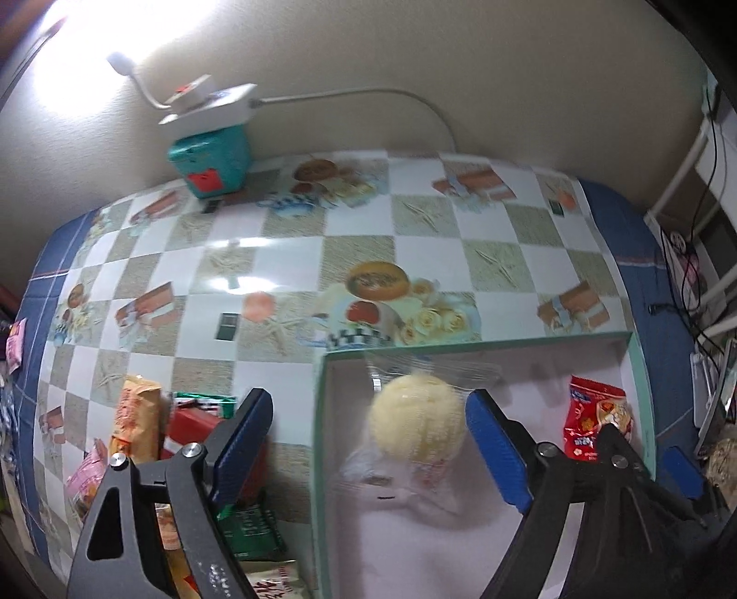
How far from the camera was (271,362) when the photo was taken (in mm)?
209

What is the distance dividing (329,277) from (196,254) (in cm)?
15.4

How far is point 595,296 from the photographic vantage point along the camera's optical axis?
0.230 meters

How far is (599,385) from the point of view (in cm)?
17.3

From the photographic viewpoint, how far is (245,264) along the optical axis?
249mm

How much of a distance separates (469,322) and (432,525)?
0.161 m

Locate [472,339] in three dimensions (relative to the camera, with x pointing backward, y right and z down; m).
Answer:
(-0.215, 0.084, 0.018)

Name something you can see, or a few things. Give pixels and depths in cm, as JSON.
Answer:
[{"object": "wrapped yellow bun", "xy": [417, 424], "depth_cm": 14.4}]

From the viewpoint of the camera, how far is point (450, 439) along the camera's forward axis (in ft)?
0.474

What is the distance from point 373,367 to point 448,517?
124 millimetres

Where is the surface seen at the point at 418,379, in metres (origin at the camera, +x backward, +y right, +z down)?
(-0.160, 0.030, 0.037)

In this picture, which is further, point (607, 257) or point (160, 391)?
point (607, 257)

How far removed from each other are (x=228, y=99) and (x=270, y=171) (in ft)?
0.408

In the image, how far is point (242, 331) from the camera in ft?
0.721

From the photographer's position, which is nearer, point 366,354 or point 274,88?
point 366,354

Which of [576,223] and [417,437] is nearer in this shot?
[417,437]

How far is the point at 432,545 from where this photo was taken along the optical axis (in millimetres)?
148

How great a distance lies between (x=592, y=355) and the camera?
20.1 cm
